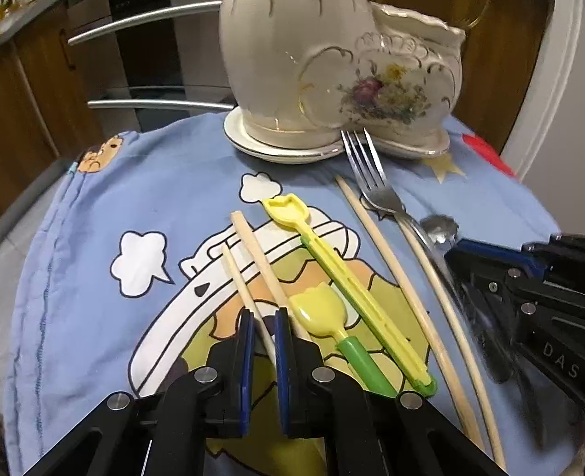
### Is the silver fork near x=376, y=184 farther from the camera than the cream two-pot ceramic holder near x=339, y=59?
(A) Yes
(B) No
A

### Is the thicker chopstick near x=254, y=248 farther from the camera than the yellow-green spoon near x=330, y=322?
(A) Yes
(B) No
A

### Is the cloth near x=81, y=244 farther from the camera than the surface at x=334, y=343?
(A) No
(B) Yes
B

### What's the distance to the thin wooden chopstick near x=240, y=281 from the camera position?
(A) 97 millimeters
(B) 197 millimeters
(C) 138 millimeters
C

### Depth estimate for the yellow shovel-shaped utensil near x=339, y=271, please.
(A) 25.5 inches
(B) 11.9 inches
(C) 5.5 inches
C

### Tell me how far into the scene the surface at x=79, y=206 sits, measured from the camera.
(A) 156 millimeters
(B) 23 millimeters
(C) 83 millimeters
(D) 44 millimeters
A

